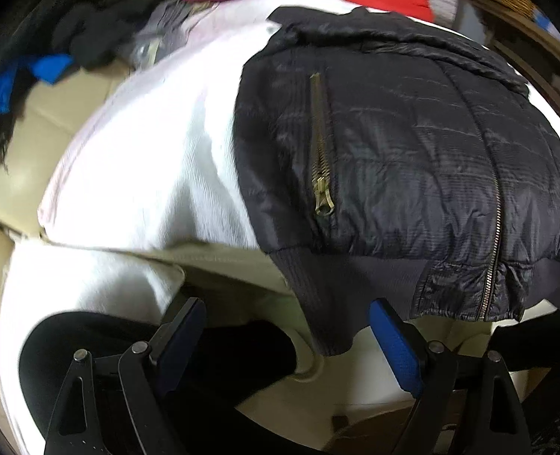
* **pixel (188, 101) depth estimate (inches):** 10
* **sensor-to-pixel (89, 224) distance (inches):** 9
* **deeper of pixel (269, 79) and pixel (144, 300):** pixel (144, 300)
* **pixel (309, 143) distance from viewpoint (inches):** 6
* **pixel (417, 98) range from camera (inches):** 6
* **range to pixel (275, 249) (inches):** 6
